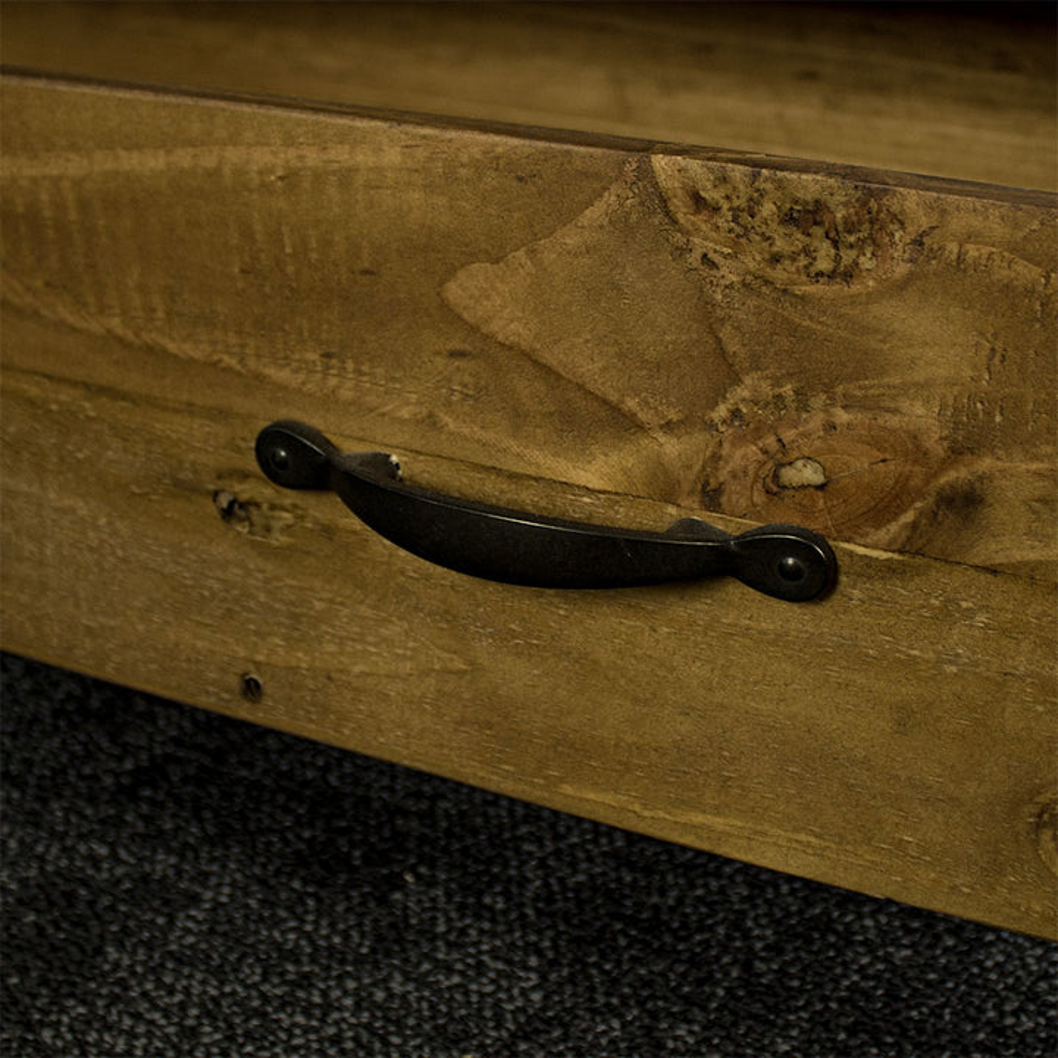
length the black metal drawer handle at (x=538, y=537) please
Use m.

0.135 m

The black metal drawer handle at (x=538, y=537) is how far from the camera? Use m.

0.511 m

